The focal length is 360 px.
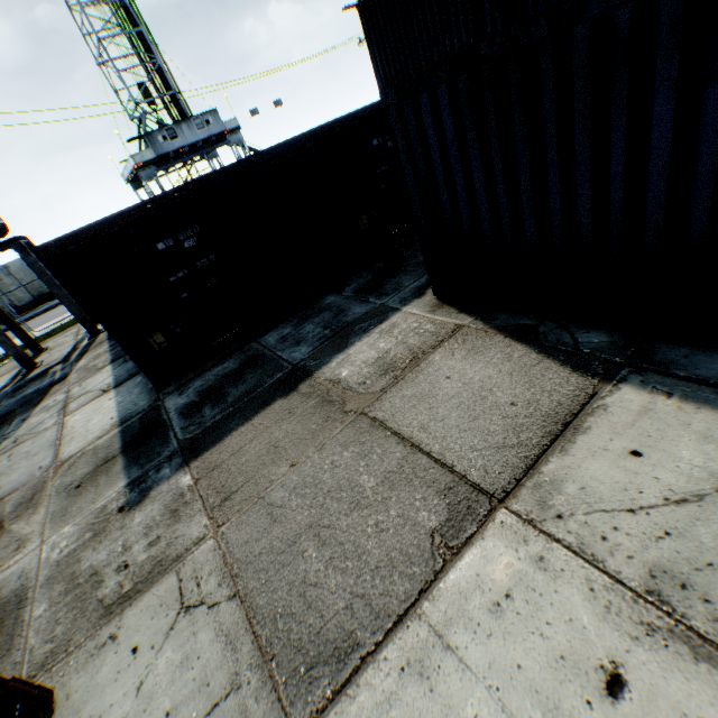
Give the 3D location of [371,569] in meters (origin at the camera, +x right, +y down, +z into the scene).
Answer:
(0.10, 1.68, 2.87)

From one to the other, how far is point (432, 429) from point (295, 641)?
217 centimetres

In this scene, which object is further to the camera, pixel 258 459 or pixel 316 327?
pixel 316 327

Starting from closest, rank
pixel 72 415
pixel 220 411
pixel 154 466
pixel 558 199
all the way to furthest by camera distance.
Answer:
pixel 558 199
pixel 154 466
pixel 220 411
pixel 72 415

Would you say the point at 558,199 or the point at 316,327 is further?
the point at 316,327

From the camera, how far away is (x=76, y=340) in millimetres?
13414

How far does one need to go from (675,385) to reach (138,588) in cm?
539

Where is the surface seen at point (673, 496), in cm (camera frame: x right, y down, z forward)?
(222, 97, 253)

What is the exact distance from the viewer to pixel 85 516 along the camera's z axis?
4.71 m

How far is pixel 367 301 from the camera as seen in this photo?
7023 mm

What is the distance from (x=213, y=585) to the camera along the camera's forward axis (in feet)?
10.7

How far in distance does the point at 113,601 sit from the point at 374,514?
106 inches

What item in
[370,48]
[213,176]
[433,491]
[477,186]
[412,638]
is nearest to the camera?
[412,638]

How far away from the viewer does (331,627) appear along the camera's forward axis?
2631mm

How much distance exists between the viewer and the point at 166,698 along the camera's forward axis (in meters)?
2.64

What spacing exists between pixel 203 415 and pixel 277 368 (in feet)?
4.51

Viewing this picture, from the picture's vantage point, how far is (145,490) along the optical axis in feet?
15.4

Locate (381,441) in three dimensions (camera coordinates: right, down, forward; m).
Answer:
(0.25, 0.90, 3.93)

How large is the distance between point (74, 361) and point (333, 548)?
465 inches

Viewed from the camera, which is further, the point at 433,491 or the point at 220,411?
the point at 220,411

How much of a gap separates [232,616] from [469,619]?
190 cm

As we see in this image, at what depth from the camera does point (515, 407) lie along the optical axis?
12.0 ft

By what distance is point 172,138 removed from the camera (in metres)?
31.8
